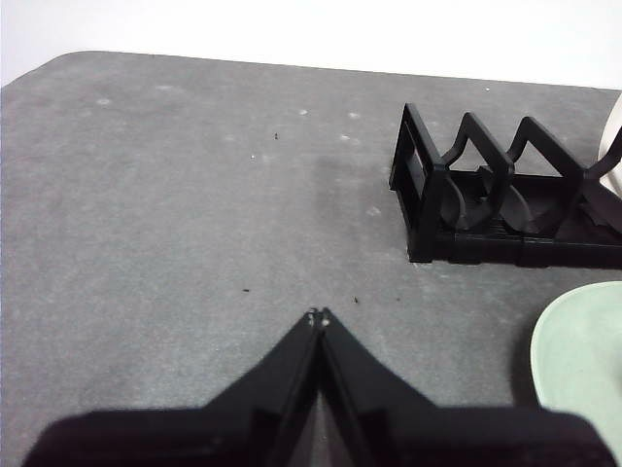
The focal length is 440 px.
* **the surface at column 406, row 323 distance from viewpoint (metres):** 0.28
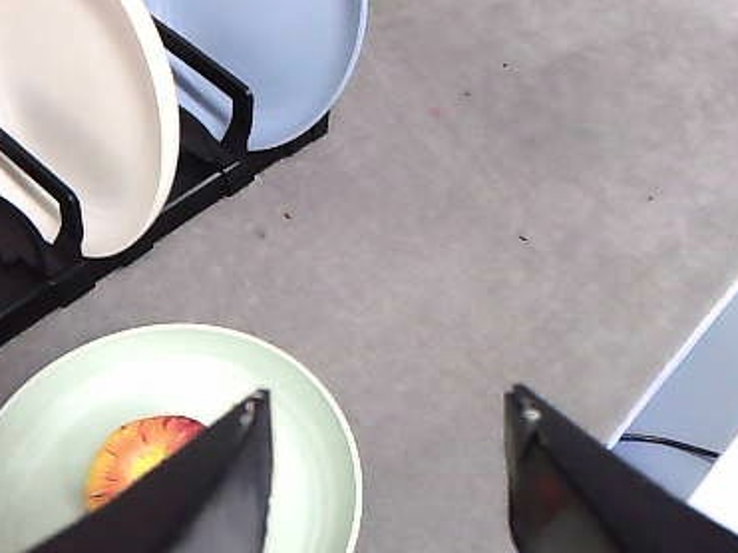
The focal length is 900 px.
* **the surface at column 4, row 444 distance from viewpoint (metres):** 0.49
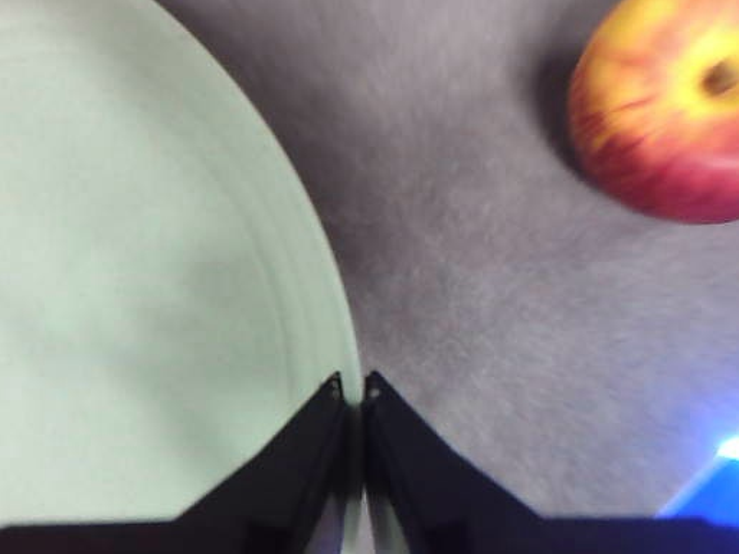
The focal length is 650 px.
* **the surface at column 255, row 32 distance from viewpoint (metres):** 0.24
